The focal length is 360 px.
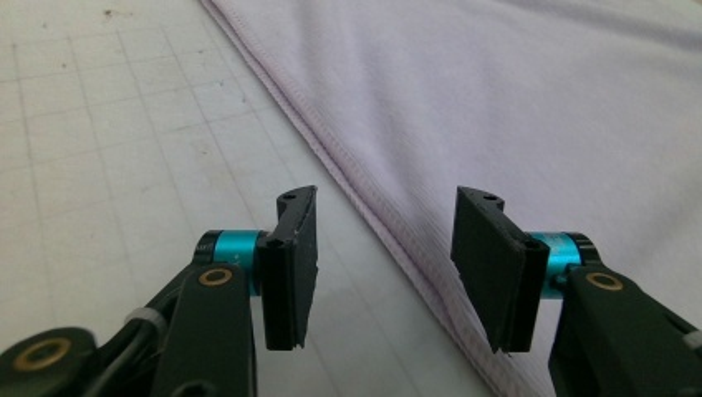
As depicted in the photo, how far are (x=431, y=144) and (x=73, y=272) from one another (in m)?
0.141

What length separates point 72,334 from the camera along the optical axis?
0.053 m

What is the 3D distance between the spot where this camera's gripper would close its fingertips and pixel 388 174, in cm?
4.0

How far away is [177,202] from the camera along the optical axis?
0.125 m

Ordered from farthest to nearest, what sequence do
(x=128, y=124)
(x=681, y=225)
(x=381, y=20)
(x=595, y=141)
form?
(x=381, y=20) > (x=595, y=141) > (x=681, y=225) > (x=128, y=124)

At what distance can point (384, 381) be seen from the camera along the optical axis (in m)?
0.104

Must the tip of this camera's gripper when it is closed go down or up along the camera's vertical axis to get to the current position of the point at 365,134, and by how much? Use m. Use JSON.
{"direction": "up", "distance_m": 0.036}

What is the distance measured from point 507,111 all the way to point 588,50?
116 millimetres

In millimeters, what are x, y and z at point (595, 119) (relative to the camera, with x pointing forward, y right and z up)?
(201, 137, 44)

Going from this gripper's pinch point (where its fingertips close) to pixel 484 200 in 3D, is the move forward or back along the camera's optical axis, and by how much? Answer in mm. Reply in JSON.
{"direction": "back", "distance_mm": 21}

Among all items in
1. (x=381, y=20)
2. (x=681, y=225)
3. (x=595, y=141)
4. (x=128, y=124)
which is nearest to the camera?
(x=128, y=124)

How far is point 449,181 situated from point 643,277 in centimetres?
8.5

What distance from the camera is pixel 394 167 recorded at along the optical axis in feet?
0.501

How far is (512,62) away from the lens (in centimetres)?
22.1

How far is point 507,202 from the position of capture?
15.3 centimetres

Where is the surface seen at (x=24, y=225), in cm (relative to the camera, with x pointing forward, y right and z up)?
(11.1, -10.2, -0.8)

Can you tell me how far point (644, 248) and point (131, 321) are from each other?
0.187 m

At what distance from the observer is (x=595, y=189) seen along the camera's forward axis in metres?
0.168

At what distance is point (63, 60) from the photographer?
15.3 cm

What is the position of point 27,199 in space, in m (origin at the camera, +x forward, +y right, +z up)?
(0.116, -0.105, 0.000)

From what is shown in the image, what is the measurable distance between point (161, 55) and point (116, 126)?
1.88 inches

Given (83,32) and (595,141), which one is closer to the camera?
(83,32)

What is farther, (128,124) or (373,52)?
(373,52)

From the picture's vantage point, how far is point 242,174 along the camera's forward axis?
0.137m

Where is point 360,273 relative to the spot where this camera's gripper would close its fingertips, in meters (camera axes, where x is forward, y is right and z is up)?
(0.009, -0.007, -0.018)

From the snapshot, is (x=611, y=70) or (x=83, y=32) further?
(x=611, y=70)

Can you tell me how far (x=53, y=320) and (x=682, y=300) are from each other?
212mm
